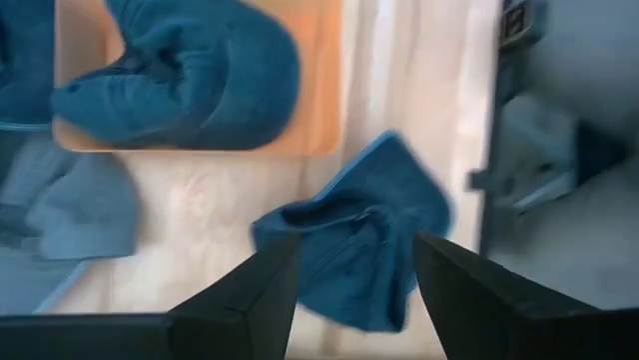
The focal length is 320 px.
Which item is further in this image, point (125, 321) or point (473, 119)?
point (473, 119)

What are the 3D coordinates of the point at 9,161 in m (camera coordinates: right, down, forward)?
(-0.289, -0.020, 0.296)

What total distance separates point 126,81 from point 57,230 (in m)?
0.158

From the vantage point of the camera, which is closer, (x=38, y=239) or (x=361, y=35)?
(x=38, y=239)

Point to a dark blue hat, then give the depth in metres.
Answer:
[349, 240], 0.361 metres

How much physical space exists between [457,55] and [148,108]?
35.8 cm

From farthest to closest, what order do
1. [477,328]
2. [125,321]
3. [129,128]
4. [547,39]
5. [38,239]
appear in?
[547,39], [38,239], [129,128], [477,328], [125,321]

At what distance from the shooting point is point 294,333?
36.9 centimetres

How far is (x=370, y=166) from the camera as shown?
1.096ft

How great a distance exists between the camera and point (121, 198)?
314 millimetres

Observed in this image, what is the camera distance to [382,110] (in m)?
0.388

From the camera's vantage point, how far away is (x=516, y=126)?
41.5cm

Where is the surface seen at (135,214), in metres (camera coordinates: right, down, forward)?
(-0.183, 0.030, 0.315)

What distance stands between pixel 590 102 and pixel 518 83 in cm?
11.5

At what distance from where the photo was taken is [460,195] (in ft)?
1.324

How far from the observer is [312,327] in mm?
372

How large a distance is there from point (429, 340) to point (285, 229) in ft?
0.810

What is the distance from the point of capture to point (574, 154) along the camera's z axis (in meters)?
0.429
